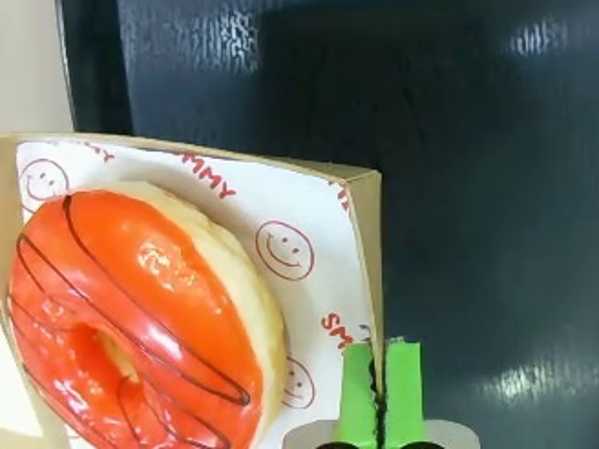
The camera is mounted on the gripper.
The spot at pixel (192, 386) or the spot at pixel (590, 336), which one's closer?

The spot at pixel (192, 386), it seems.

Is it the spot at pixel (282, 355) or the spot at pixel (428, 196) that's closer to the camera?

Should be the spot at pixel (282, 355).

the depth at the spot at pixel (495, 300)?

31.6 centimeters from the camera.

